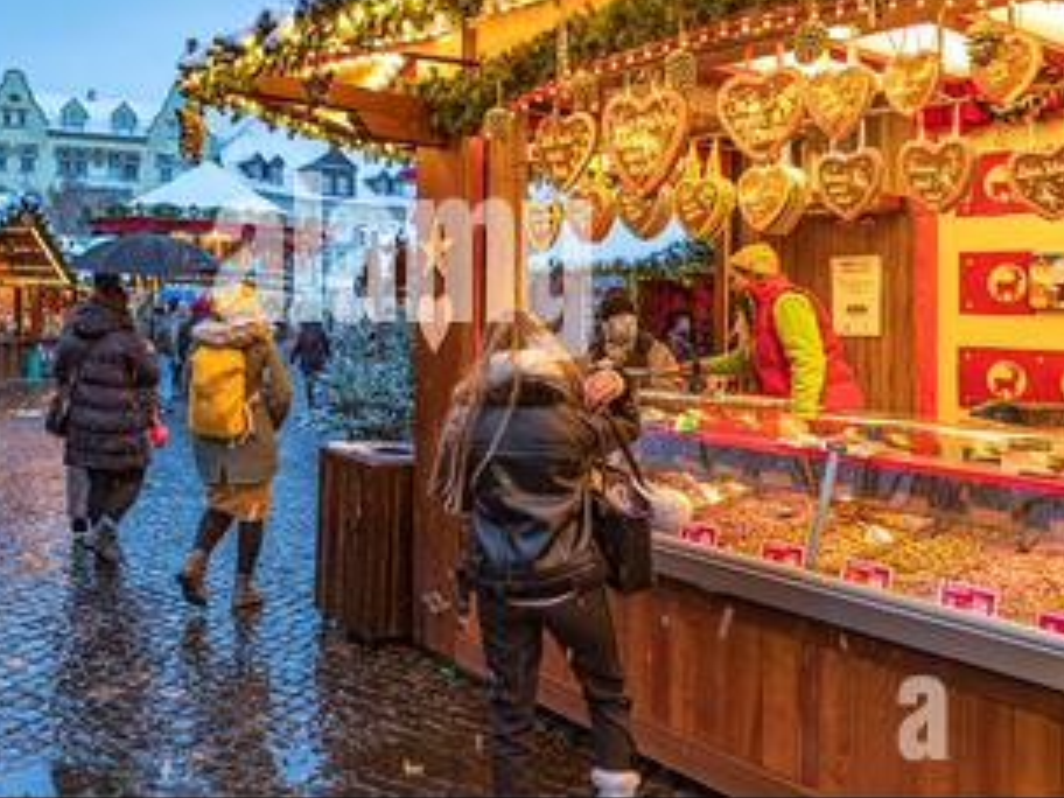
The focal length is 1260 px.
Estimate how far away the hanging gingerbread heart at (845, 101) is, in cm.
514.1
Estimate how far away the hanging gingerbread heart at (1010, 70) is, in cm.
466.4
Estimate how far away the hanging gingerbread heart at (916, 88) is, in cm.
502.0
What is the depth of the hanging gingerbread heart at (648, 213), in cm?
716.4
